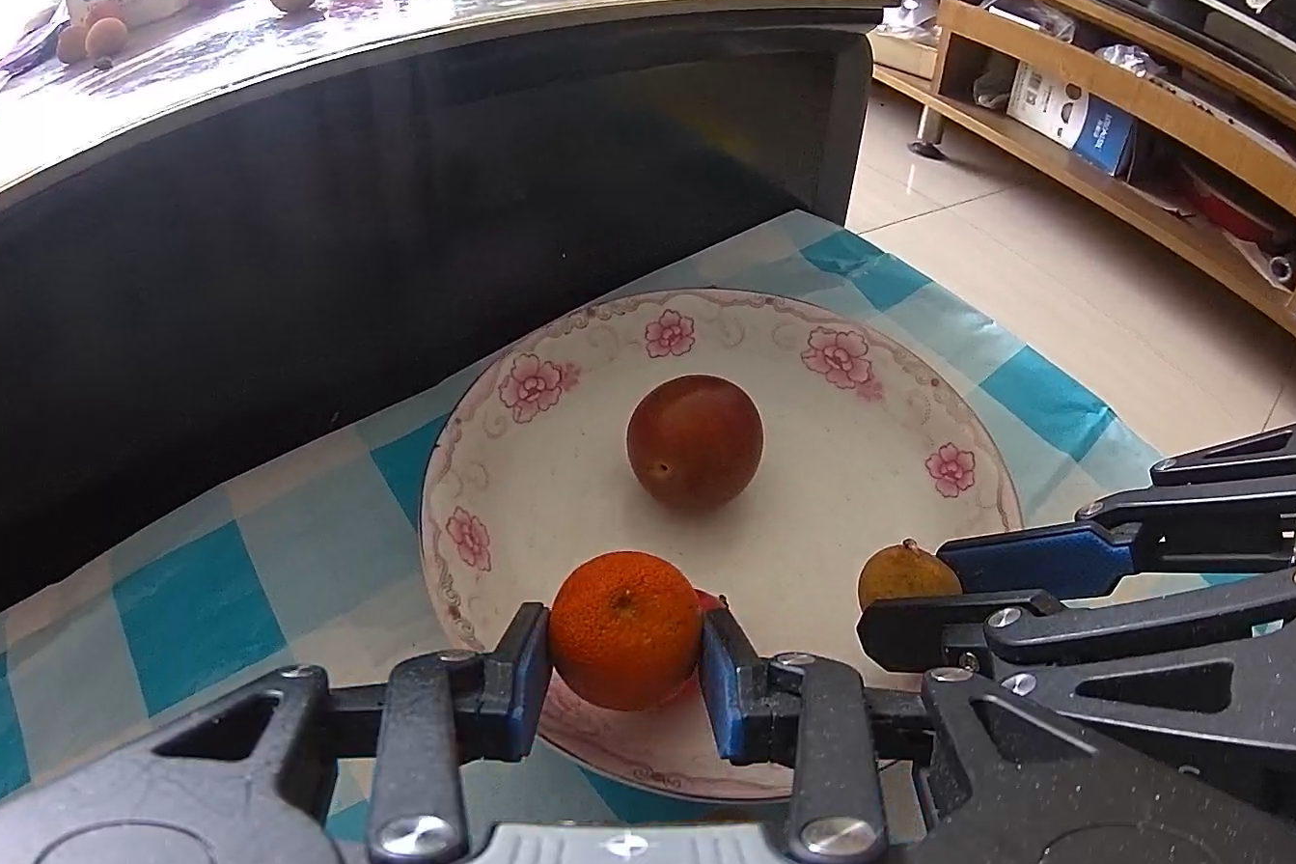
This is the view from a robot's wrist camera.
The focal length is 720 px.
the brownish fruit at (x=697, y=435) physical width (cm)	4
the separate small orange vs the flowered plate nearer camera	separate small orange
